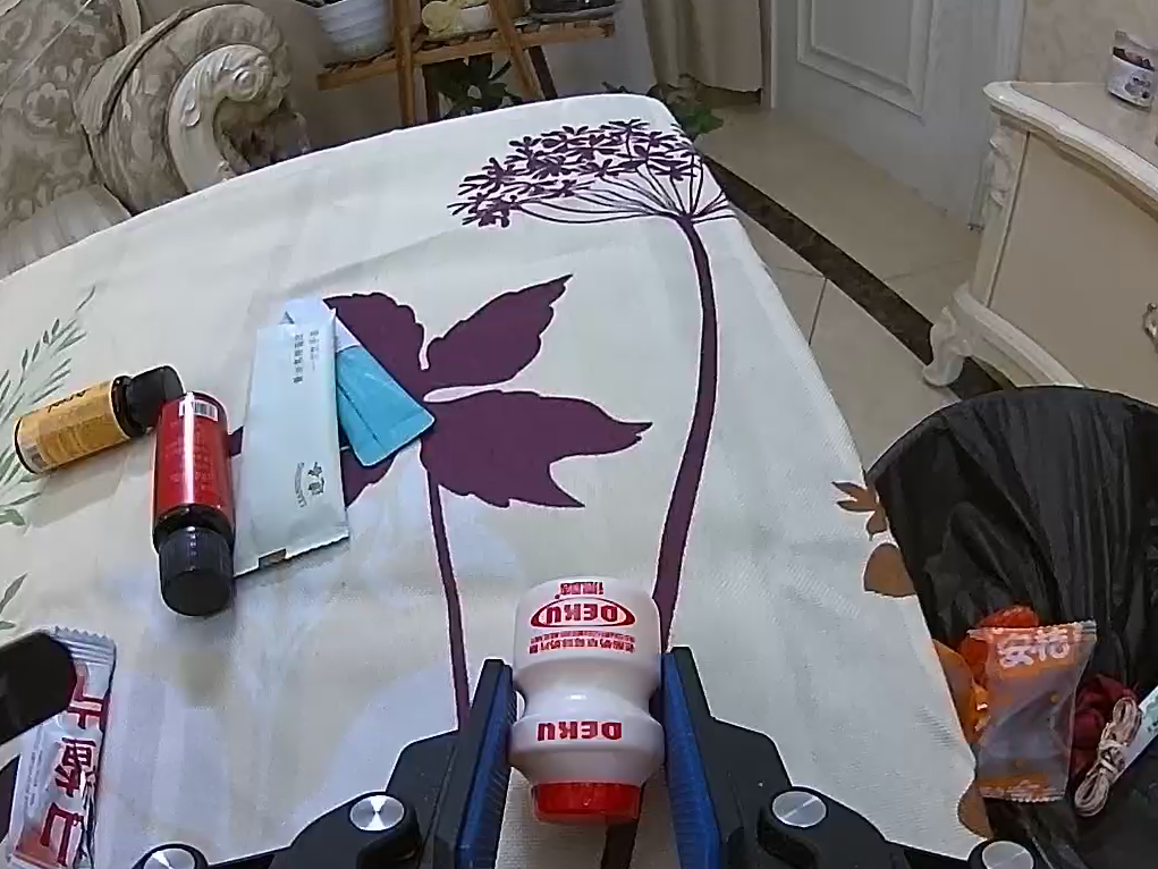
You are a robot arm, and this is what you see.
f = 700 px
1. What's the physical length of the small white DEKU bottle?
~4.0 centimeters
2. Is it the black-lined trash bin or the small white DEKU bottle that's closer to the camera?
the small white DEKU bottle
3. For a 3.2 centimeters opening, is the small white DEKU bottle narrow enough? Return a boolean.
true
